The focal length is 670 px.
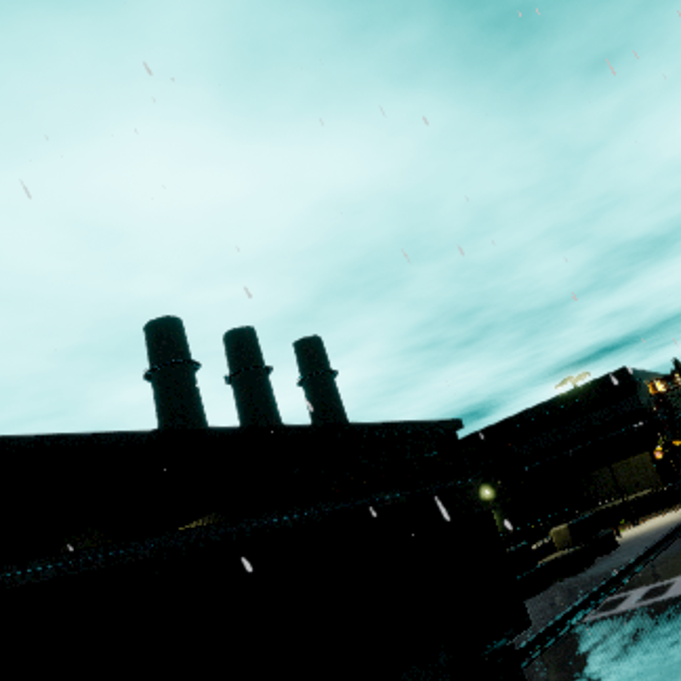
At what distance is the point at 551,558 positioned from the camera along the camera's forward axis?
1135 inches

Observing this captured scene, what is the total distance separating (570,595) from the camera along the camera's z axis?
2196cm

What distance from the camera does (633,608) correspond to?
1732cm

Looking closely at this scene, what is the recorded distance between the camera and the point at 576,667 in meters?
13.7

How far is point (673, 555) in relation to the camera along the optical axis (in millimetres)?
24071
